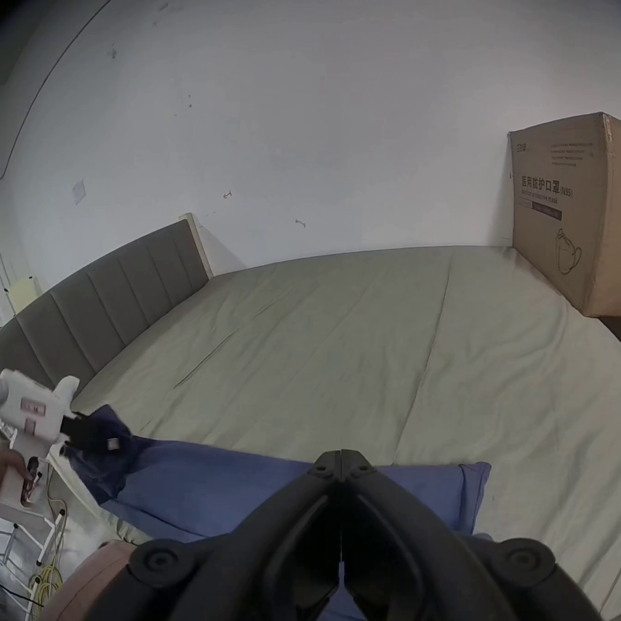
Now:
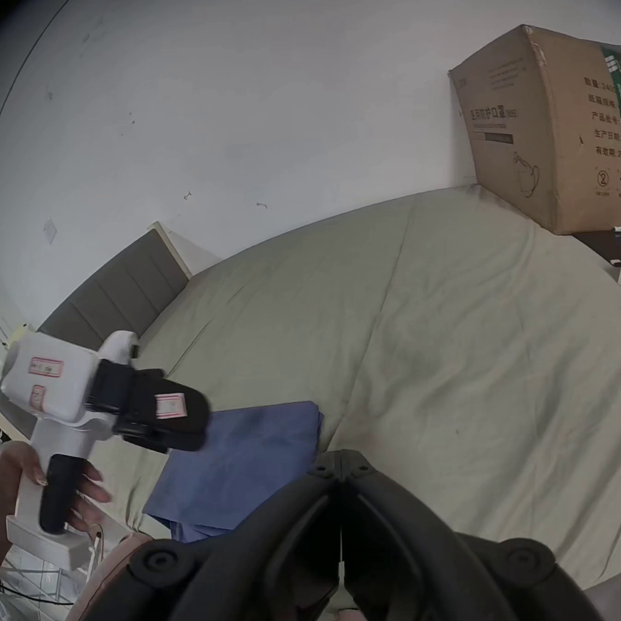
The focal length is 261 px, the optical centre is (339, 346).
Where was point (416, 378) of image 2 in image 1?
[459, 443]
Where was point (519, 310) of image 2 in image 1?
[551, 390]
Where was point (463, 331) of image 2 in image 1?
[503, 403]
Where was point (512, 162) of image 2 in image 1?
[554, 237]
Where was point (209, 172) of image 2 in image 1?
[255, 177]
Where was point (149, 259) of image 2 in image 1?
[175, 249]
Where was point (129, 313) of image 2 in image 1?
[143, 298]
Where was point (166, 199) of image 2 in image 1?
[204, 192]
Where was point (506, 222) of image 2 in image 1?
[540, 296]
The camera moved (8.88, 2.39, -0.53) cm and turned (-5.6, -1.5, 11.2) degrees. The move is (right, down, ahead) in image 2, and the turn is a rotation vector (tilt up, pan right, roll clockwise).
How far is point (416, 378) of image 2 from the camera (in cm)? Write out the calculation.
Same point in image 1: (459, 443)
Lens distortion: too large to triangulate
Depth by eye ≈ 31.7 cm
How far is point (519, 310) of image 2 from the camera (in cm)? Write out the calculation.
Same point in image 1: (551, 390)
Lens distortion: too large to triangulate
Depth by eye ≈ 33.0 cm
